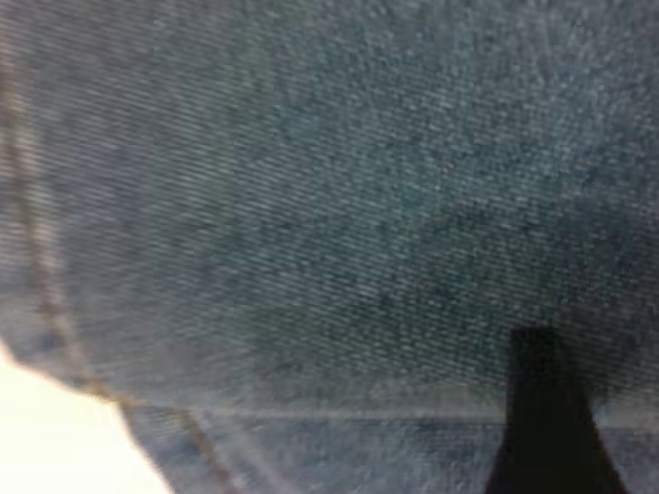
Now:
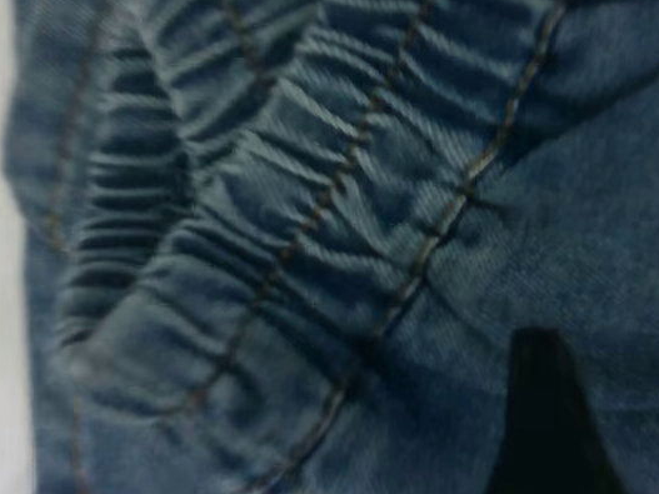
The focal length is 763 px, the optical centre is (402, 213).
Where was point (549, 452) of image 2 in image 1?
on the gripper
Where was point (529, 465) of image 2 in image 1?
on the gripper
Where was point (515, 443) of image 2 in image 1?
on the gripper
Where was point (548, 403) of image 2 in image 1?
on the gripper
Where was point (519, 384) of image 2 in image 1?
on the gripper
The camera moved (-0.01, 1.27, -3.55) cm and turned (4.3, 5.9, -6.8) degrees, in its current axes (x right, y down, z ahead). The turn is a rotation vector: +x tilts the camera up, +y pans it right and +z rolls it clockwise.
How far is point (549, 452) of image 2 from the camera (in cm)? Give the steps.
In image 1: it moves with the camera, so can't triangulate
Depth by eye ≈ 8.9 cm
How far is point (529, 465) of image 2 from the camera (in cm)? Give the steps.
In image 1: it moves with the camera, so can't triangulate
Depth by eye ≈ 8.6 cm
